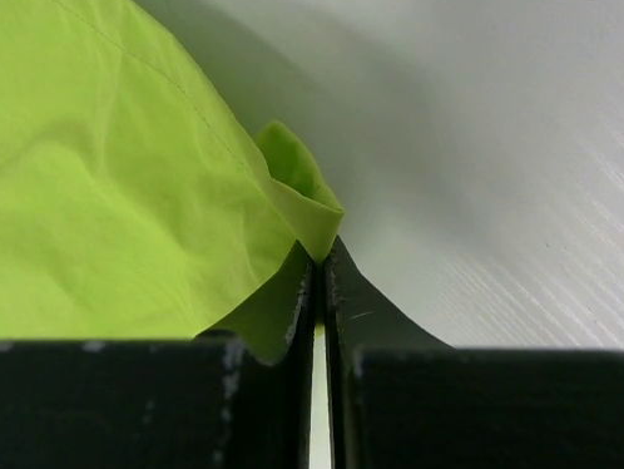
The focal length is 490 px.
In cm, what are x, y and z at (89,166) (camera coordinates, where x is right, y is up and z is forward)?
(-11.9, 3.7, 26.3)

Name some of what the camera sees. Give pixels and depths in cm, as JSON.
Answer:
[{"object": "green shorts", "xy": [297, 205], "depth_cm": 16.5}]

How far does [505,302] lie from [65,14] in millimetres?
246

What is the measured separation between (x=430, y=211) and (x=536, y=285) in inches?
1.84

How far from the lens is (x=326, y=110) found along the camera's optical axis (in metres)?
0.194

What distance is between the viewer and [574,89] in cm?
14.7

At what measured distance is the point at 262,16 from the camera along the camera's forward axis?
195mm

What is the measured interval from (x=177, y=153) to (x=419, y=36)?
0.124 metres

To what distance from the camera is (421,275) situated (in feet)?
0.657

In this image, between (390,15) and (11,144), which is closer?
(390,15)

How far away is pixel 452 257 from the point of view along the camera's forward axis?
0.190 m

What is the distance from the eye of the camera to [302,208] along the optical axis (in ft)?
0.539

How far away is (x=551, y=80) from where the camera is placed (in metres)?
0.149

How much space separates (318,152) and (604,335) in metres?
0.125

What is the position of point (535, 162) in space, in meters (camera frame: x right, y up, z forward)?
(0.075, 0.024, 0.161)

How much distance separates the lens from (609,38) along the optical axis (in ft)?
0.449
